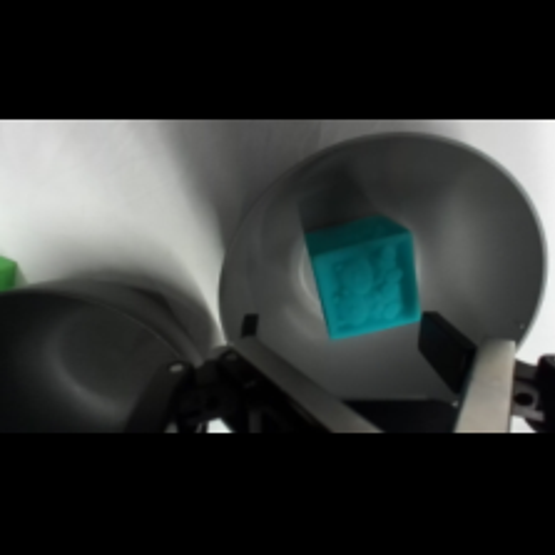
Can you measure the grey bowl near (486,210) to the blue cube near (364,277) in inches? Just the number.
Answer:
3.1
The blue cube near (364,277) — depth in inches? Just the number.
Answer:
6.7
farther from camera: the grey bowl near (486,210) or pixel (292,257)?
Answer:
pixel (292,257)
